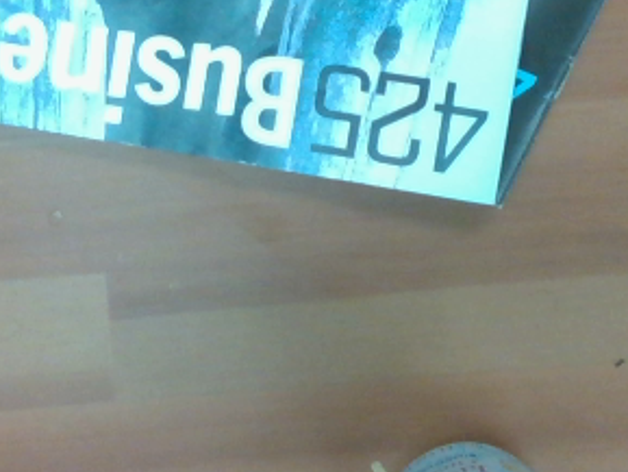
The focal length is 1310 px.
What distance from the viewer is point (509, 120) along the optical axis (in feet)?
1.424

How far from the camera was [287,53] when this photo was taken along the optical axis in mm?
437

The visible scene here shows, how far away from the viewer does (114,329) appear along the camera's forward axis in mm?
456

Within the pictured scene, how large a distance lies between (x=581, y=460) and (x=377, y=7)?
0.170 meters

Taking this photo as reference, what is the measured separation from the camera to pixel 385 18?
1.427 feet

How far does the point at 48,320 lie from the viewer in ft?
1.496

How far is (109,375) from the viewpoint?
45.8cm

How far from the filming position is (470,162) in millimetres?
436

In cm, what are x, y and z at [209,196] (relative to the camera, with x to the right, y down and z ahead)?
(-3.6, -1.3, 45.3)

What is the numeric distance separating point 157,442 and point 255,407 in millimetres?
36

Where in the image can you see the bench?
(248, 320)

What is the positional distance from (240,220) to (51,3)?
0.322 ft

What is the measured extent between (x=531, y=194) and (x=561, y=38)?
55mm

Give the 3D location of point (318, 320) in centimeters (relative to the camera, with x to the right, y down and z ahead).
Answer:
(0.1, 2.9, 45.7)

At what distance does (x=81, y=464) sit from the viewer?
0.460m
